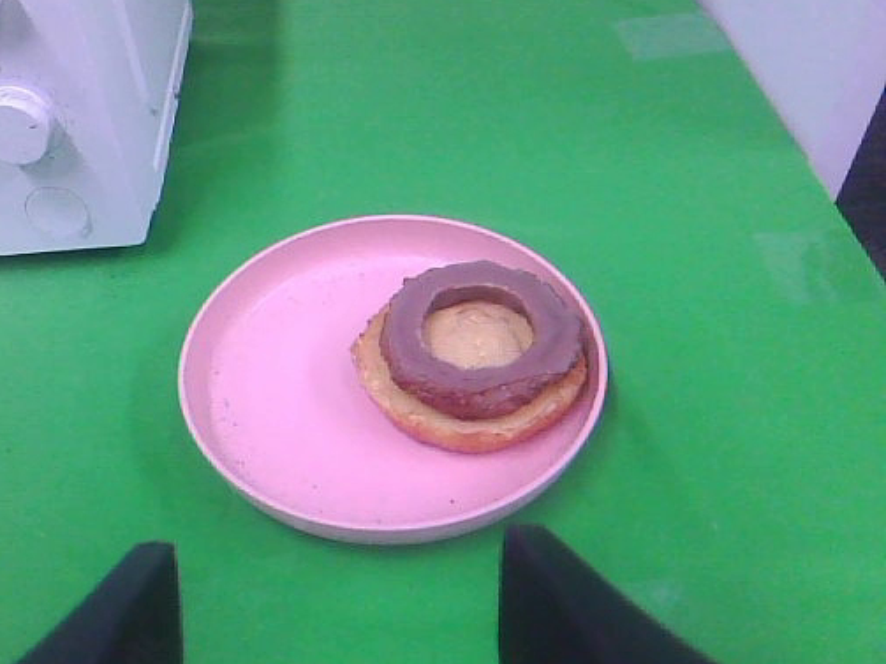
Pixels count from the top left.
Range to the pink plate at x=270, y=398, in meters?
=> 0.462
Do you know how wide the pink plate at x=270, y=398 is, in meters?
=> 0.211
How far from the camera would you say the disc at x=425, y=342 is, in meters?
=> 0.437
